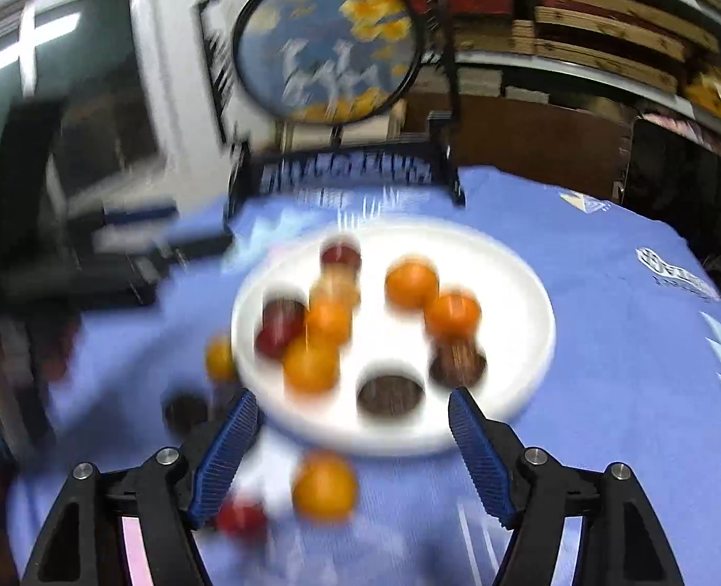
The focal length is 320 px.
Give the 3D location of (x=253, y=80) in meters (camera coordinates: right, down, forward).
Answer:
(-0.172, -0.352, 0.422)

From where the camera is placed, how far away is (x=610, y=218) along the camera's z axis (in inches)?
15.97

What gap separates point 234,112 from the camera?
1.24 m

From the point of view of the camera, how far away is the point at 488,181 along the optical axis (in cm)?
53.8

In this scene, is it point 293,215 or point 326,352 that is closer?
point 326,352

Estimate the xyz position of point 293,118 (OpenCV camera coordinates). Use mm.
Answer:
(-108, -288, 464)

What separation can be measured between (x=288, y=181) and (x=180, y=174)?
39.71 inches

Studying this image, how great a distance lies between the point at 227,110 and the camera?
459 millimetres

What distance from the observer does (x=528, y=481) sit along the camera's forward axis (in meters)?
0.07

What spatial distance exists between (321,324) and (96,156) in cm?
142.5

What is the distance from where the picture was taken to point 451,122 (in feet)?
1.48

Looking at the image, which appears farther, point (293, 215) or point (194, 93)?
point (194, 93)

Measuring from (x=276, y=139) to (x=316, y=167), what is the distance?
117.2 cm

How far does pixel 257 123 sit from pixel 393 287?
4.850ft

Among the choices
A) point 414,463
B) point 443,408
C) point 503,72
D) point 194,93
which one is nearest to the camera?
point 414,463

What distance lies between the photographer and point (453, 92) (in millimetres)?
421

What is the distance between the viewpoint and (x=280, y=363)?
21.8cm

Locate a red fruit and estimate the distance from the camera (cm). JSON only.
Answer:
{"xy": [241, 519], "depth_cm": 13.2}
